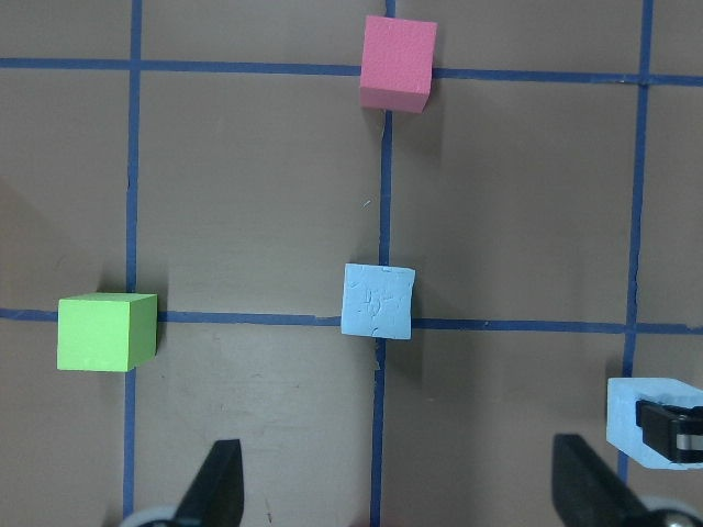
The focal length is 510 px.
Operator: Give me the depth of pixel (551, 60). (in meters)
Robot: 0.479
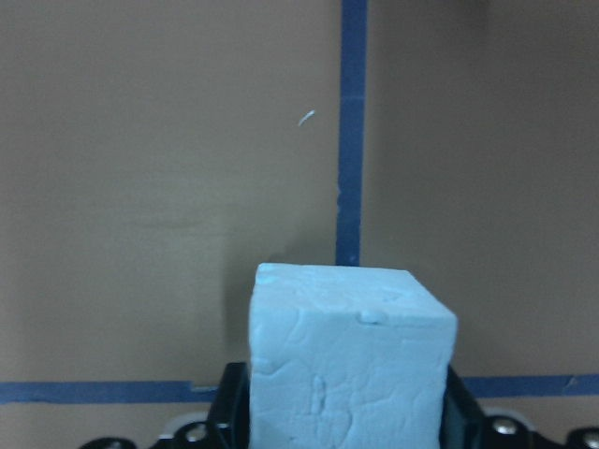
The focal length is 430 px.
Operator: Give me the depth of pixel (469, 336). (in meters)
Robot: 0.183
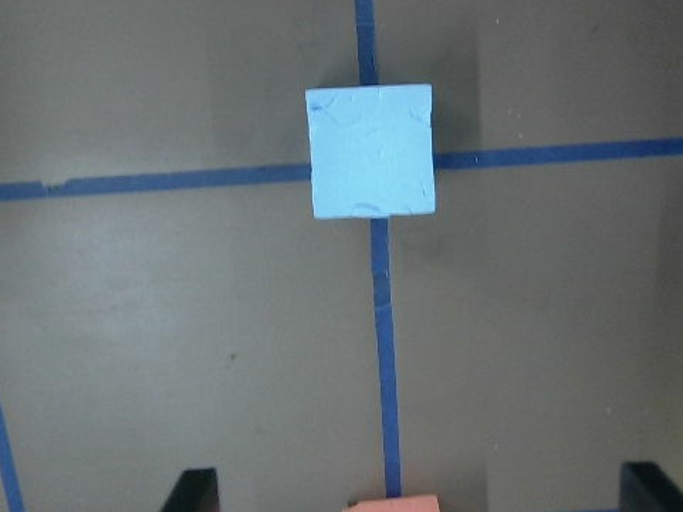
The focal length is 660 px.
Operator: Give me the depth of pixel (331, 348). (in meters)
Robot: 0.400
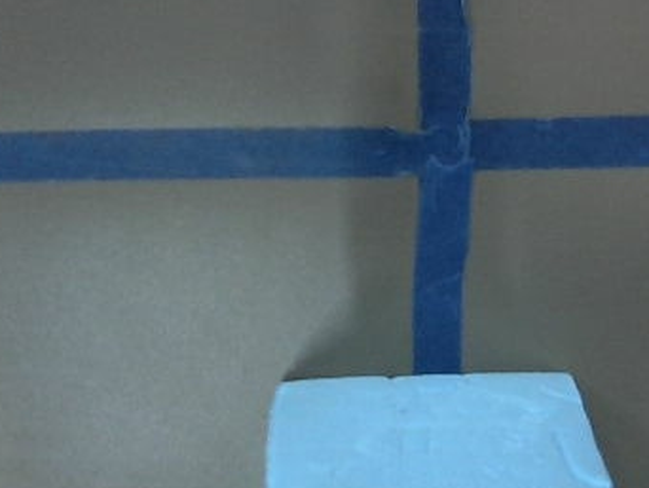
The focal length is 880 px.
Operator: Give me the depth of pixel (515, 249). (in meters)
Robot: 0.172
